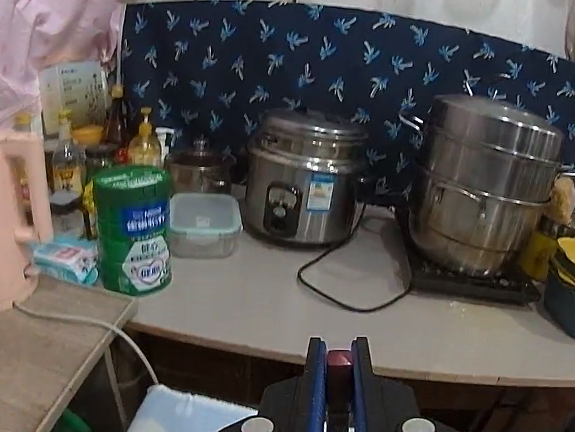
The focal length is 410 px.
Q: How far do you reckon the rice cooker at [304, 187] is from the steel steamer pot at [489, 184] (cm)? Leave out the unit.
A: 34.4
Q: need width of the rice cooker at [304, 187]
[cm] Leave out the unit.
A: 21.9
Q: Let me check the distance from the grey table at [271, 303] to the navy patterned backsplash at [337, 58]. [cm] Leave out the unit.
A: 62.8
